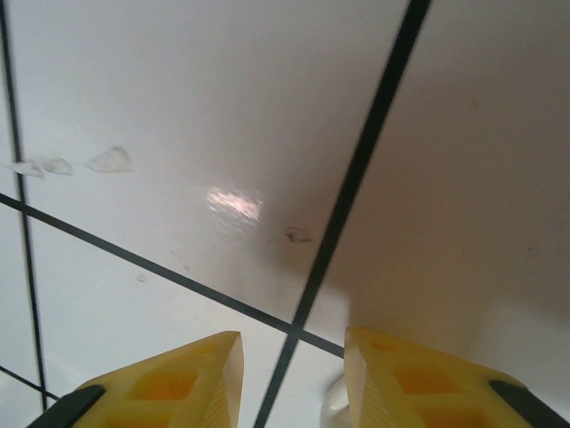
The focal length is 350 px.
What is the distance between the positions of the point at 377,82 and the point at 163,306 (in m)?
0.093

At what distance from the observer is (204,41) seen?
77 millimetres

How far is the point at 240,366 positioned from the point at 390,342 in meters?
0.037

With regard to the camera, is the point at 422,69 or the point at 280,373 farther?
the point at 280,373

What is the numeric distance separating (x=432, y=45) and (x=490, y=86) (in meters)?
0.013

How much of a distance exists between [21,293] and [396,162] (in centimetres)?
15.0

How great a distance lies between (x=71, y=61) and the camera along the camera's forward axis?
9.0 cm

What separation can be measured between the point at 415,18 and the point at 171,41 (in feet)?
0.172

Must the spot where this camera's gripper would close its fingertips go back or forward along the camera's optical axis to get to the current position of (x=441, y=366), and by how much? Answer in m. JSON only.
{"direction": "back", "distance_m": 0.025}

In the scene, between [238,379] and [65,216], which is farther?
[65,216]

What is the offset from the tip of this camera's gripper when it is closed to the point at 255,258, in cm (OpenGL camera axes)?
(-1.0, 2.3, -0.3)

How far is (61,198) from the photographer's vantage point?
0.364 ft

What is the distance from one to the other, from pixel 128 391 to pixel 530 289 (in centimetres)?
8.4

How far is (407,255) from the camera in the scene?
82 millimetres

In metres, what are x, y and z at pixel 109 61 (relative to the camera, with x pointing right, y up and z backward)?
(-0.043, 0.039, -0.087)

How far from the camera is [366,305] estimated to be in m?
0.091

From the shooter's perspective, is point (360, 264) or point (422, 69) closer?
point (422, 69)

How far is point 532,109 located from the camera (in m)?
0.064

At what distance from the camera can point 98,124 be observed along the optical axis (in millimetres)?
95

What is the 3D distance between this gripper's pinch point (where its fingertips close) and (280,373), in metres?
0.023

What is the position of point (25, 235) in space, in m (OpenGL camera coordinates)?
(-0.092, -0.006, -0.124)

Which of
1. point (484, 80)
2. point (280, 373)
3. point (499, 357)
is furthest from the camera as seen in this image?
point (280, 373)

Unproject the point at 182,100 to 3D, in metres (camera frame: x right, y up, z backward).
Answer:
(-0.025, 0.028, -0.085)

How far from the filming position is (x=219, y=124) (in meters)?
0.084

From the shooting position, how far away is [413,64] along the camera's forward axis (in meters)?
0.067

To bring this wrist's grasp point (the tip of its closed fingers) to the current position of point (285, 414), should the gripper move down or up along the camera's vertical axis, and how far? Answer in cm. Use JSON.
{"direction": "down", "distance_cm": 3.2}

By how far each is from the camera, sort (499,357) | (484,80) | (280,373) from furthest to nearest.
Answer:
(280,373), (499,357), (484,80)
